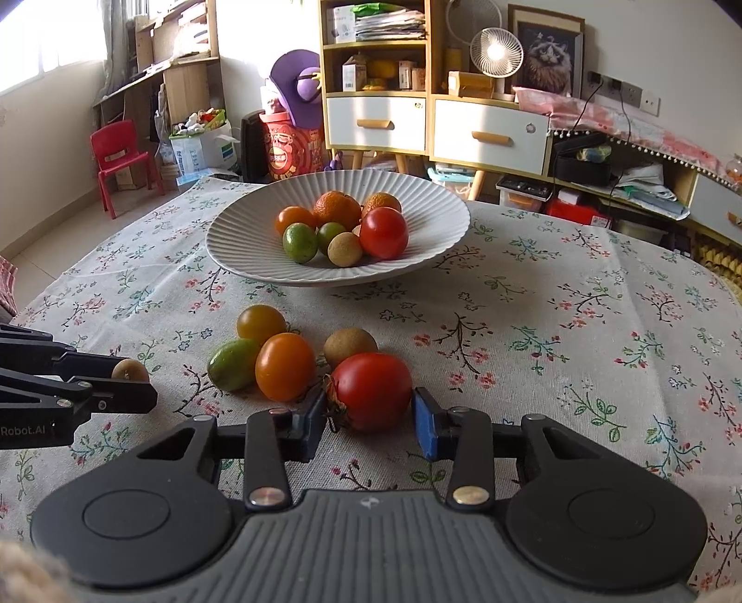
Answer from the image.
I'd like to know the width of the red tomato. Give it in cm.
Approximately 3.0 cm.

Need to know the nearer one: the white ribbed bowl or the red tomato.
The red tomato.

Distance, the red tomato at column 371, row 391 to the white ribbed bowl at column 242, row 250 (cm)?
Approximately 17.0 cm.

